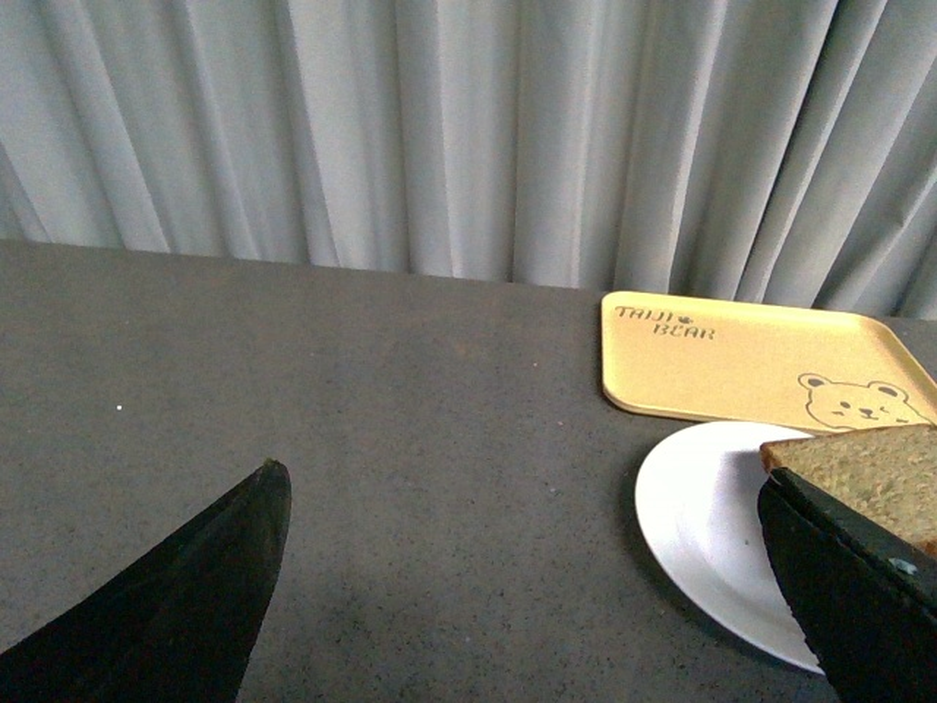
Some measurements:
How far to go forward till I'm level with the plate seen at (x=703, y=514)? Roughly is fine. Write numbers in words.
Twenty-two centimetres.
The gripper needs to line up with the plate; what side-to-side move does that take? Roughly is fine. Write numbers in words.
Sixteen centimetres to the right.
